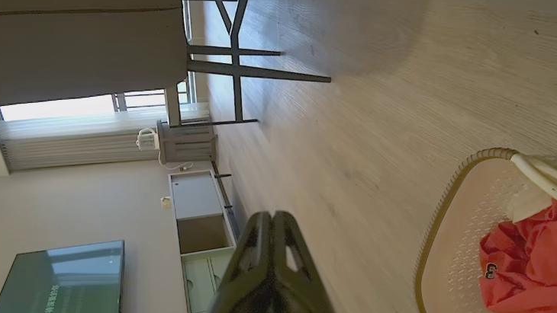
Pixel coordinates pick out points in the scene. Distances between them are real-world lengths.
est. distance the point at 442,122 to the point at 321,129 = 2 ft.
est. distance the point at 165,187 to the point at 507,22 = 10 ft.
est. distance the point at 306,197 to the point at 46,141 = 10 ft.
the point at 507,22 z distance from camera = 2 ft.
